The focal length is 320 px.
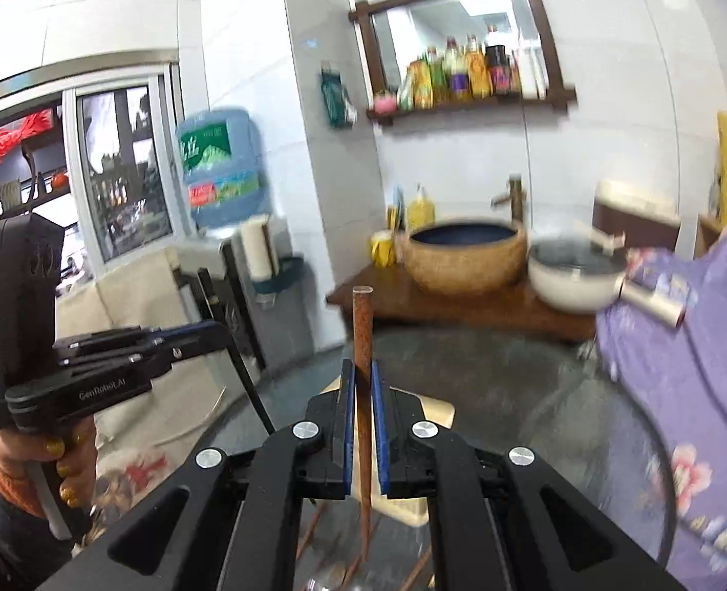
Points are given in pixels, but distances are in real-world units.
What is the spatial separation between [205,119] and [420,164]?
0.792 metres

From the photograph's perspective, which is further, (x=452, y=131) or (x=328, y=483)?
(x=452, y=131)

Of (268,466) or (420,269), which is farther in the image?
(420,269)

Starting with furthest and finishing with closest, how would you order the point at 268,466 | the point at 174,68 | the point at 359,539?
the point at 174,68
the point at 359,539
the point at 268,466

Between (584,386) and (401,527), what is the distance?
0.395 m

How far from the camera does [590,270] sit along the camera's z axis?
582mm

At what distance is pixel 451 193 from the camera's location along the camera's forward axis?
1.112 meters

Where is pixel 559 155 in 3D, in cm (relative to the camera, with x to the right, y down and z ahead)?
(66.2, -46.6, 83.4)

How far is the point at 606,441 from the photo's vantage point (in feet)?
1.086

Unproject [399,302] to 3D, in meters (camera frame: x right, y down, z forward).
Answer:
(0.101, 0.020, 0.888)

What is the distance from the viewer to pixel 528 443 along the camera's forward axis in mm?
385

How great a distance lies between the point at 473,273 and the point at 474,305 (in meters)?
0.088

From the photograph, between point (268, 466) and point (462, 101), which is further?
point (462, 101)

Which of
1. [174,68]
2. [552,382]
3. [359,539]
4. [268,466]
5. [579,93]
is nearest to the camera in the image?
[268,466]

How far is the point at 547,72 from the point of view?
0.693 metres

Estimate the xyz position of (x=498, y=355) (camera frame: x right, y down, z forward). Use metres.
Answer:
(0.274, 0.123, 0.592)

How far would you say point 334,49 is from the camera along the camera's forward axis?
2.929ft

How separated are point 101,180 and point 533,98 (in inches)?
58.59

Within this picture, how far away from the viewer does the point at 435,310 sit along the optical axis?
0.810 metres

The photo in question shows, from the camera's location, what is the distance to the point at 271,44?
0.761m

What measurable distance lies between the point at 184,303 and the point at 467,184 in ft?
3.811

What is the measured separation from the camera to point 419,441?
76mm

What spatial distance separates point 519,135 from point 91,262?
152.7 cm
